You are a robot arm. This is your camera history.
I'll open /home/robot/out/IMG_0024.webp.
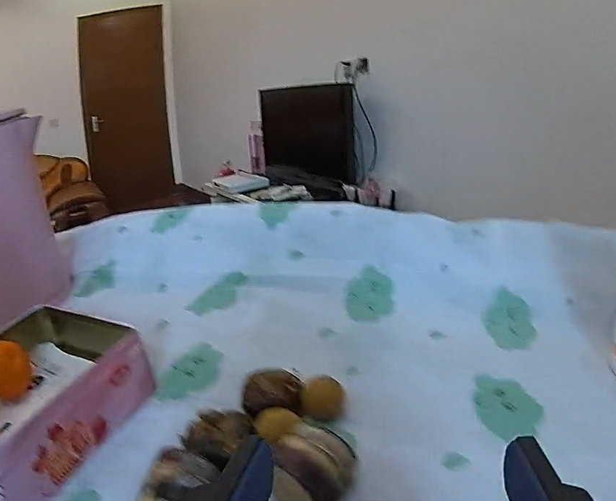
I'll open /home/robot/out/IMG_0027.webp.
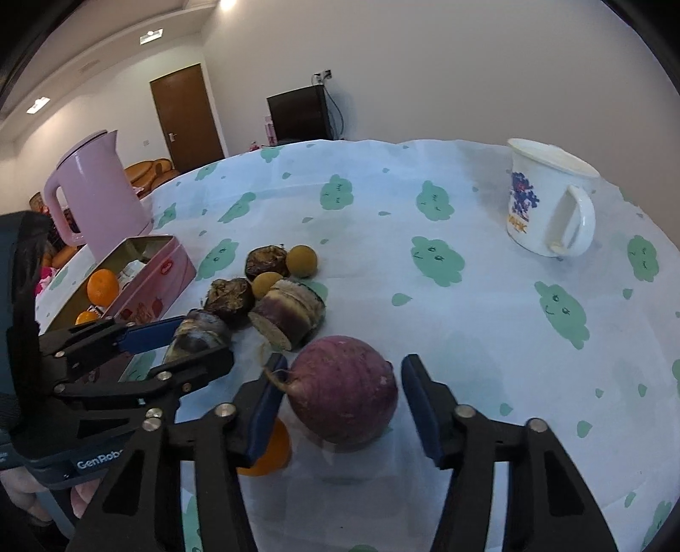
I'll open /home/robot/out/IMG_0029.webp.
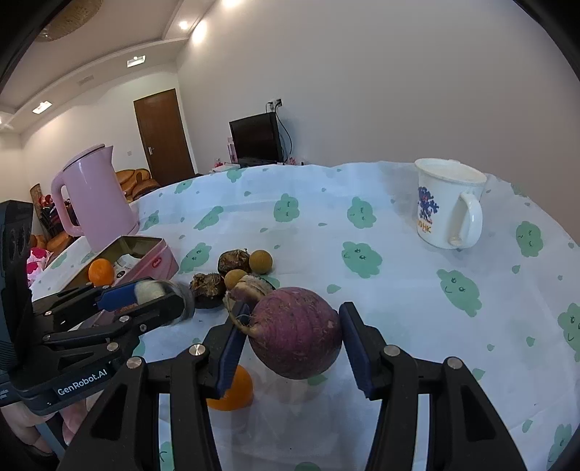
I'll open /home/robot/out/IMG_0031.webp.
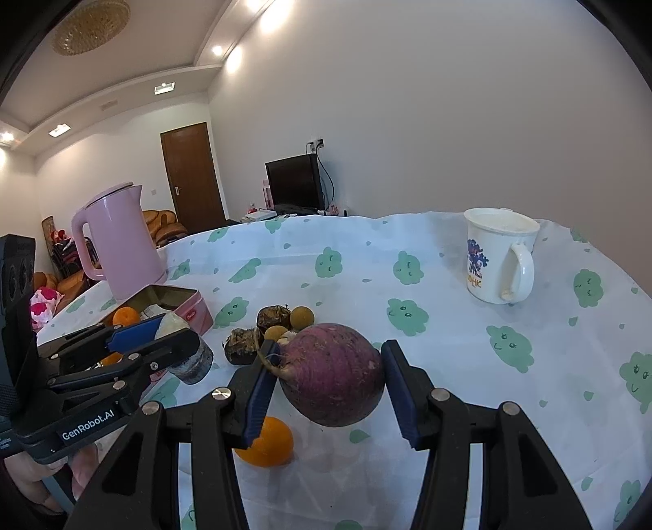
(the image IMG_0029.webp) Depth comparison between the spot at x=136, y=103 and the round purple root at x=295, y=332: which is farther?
The spot at x=136, y=103
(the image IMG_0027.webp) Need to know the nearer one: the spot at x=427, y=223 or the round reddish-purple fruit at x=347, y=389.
The round reddish-purple fruit at x=347, y=389
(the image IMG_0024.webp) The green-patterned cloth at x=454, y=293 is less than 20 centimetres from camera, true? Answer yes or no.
No
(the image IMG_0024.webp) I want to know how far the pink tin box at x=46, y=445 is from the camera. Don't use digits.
Twenty-one centimetres
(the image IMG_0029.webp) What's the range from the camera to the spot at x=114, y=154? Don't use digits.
Two hundred seventy-eight centimetres
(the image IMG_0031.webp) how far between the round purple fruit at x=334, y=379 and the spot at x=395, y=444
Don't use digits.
Nine centimetres
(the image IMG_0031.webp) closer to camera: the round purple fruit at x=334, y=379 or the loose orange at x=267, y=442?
The round purple fruit
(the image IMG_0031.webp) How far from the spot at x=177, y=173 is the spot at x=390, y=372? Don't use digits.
Four hundred sixty-one centimetres
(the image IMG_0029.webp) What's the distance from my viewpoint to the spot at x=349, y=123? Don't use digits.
One hundred twenty-two centimetres
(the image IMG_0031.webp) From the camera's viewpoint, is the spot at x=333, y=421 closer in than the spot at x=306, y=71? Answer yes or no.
Yes
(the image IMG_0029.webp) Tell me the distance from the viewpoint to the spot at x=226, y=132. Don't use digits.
Two hundred forty-four centimetres
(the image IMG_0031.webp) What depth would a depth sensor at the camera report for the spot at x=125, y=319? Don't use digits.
Twenty-six centimetres
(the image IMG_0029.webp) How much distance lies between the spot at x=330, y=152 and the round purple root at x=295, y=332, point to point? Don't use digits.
One hundred fifty-six centimetres
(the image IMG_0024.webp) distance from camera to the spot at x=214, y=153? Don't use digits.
Three hundred forty-five centimetres
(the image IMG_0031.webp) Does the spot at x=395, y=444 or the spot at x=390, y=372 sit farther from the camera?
The spot at x=395, y=444
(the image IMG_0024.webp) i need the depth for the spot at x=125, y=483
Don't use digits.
Twenty-one centimetres
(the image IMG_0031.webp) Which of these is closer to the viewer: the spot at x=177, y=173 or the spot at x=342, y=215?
The spot at x=342, y=215
